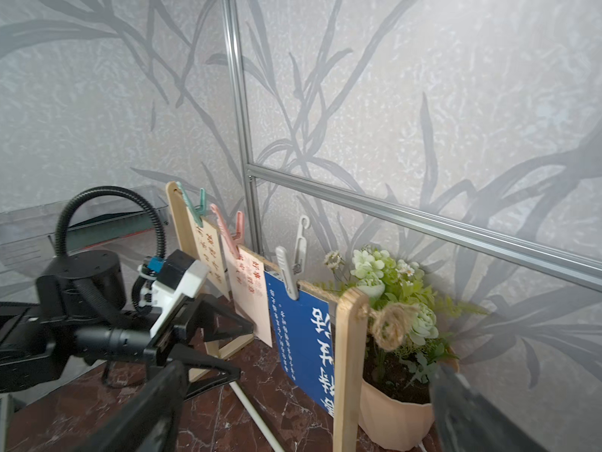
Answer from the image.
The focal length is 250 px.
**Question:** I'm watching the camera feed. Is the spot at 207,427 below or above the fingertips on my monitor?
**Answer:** below

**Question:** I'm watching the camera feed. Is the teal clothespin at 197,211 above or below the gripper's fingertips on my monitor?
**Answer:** above

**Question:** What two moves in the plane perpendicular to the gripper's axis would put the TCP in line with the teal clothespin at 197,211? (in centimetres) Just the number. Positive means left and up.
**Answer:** (17.5, -7.0)

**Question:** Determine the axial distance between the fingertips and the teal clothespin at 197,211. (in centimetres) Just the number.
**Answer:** 30.7

